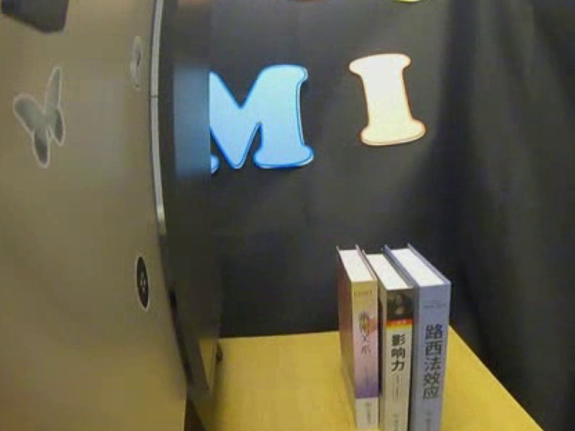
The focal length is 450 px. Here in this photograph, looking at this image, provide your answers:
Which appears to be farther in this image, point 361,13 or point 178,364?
point 361,13

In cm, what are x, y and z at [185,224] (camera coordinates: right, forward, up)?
(-11.2, 48.1, -1.0)

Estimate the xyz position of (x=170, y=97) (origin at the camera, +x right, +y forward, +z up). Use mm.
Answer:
(-110, 388, 123)

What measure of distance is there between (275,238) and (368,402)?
515 mm

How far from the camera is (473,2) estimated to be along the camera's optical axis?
103.2 centimetres

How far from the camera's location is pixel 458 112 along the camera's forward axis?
1015 millimetres

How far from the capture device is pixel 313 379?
660 mm

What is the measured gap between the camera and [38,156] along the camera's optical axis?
173 mm

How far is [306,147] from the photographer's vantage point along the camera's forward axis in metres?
0.989

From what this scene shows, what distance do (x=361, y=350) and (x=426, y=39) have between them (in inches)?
37.22

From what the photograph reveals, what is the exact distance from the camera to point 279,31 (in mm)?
1048

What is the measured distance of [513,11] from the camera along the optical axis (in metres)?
0.913

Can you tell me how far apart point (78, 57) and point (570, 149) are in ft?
2.978

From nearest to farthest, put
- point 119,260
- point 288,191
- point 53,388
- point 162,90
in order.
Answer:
1. point 53,388
2. point 119,260
3. point 162,90
4. point 288,191

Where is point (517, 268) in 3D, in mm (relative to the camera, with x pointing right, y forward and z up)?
(498, 866, -126)

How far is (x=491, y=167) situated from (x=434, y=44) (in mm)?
417

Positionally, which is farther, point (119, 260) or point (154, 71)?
point (154, 71)

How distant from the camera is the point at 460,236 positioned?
39.14 inches

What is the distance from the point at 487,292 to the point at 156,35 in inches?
34.93

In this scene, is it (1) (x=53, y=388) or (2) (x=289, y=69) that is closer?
(1) (x=53, y=388)

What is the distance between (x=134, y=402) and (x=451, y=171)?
0.924 m

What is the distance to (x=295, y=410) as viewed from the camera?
0.582 m

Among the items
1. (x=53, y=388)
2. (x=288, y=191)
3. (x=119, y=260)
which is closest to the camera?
(x=53, y=388)
